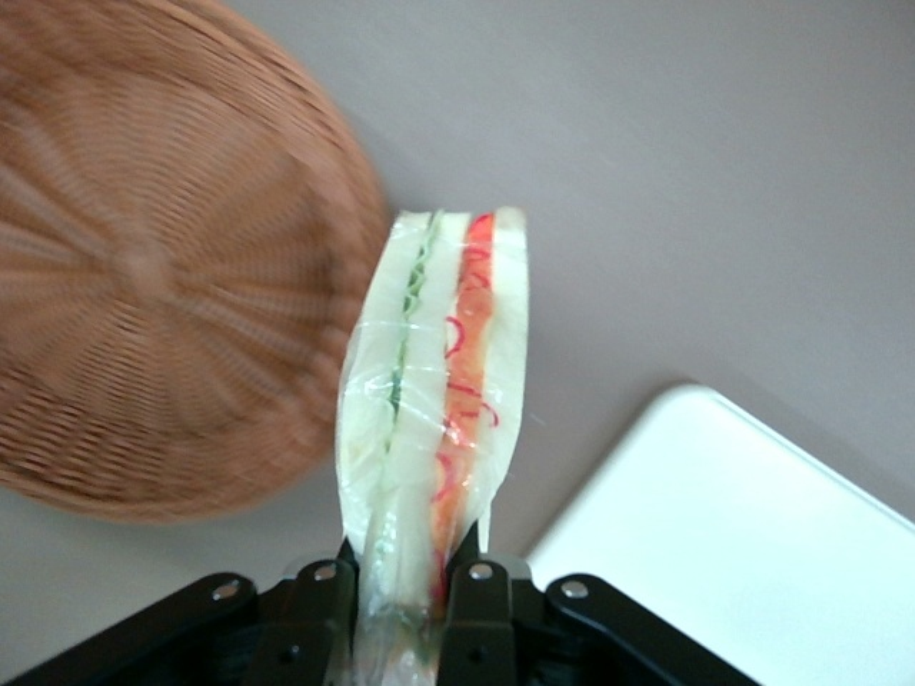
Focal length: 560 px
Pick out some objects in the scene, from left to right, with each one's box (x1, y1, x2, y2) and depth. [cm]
1. brown wicker basket: [0, 0, 389, 522], 32.4 cm
2. white rectangular board: [529, 386, 915, 686], 40.8 cm

